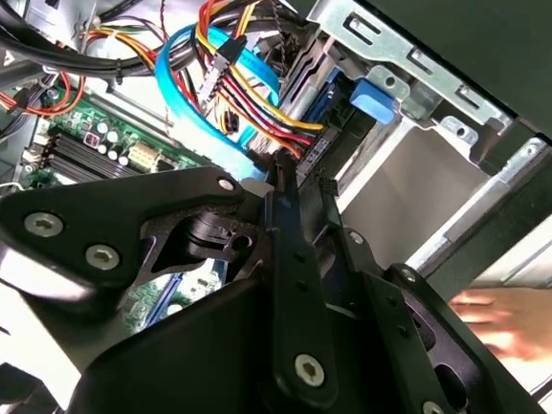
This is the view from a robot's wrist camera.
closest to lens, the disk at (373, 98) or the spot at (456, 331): The spot at (456, 331).
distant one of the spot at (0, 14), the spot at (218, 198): The spot at (0, 14).
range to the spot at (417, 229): 197 mm.
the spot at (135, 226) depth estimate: 80 mm.
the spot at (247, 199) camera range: 120 mm.
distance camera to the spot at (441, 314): 108 mm.
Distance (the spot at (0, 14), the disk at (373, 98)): 170 mm.
